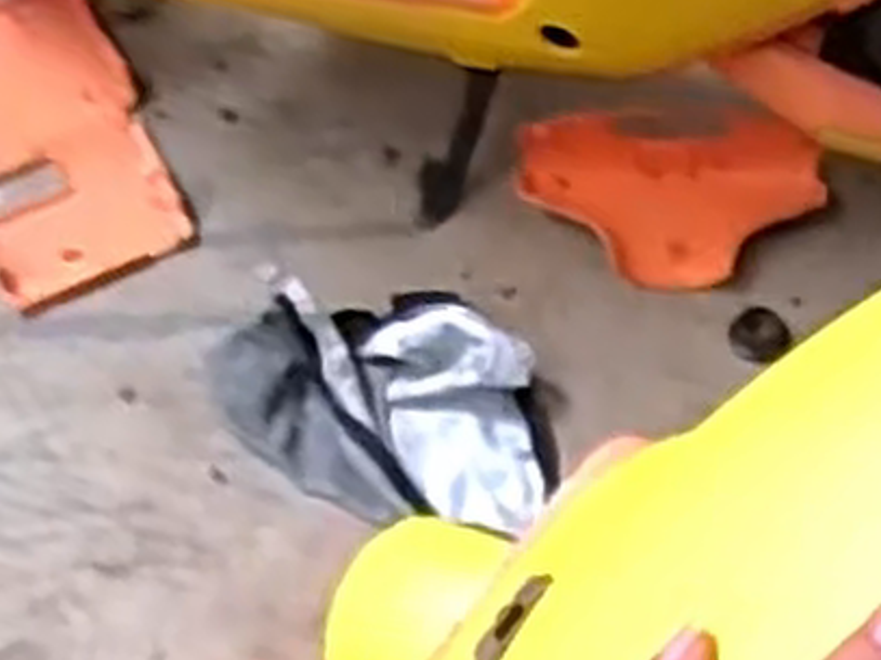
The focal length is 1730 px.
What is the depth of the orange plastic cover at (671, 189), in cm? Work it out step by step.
Edges: (517, 189), (828, 193)
Actual size ≈ 30.7 cm
Apparent size = √((828 - 517)² + (193 - 189)²) = 311 px
Depth = focal length · actual size / apparent size = 1730 · 30.7 / 311 = 170.8 cm
